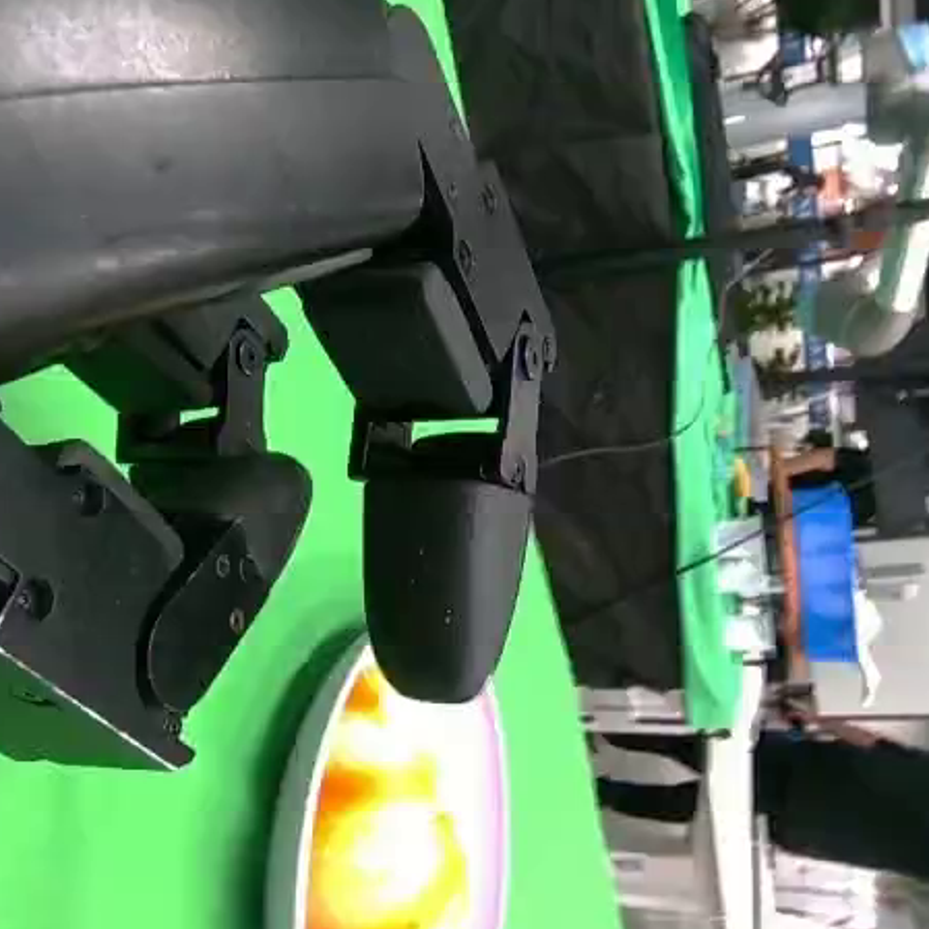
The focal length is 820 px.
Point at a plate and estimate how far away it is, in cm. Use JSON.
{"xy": [394, 824], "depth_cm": 29.3}
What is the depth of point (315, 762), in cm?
26.3
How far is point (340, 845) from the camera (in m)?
0.274
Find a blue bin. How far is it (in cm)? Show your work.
Position in the image: (826, 530)
Edge pixels: (821, 489), (833, 661)
Apparent size = √((833 - 821)² + (661 - 489)²) = 172 px
True size ≈ 24.6 cm
Distance = focal length · true size / apparent size = 820 · 24.6 / 172 = 117.3 cm
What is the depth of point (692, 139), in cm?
97.6
